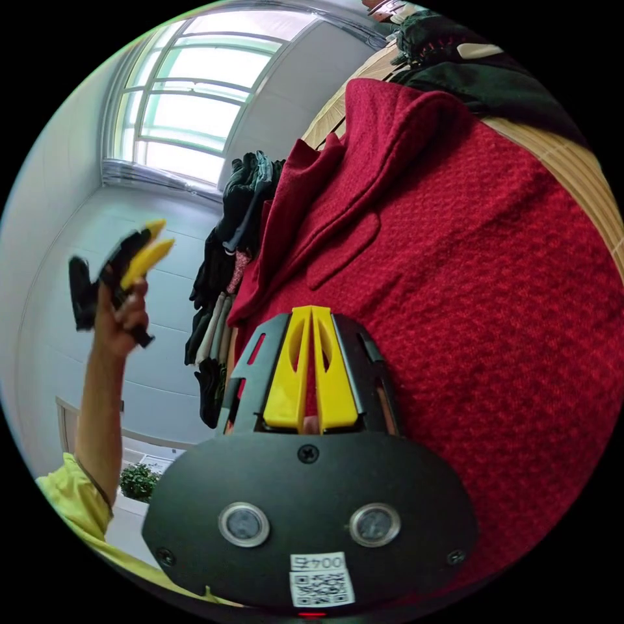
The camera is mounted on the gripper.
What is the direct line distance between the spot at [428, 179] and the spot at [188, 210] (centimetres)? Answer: ~312.0 cm.
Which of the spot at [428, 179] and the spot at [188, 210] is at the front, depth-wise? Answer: The spot at [428, 179].
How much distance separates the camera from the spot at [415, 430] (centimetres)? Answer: ~8.0 cm.
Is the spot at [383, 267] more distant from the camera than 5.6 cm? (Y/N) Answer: Y.
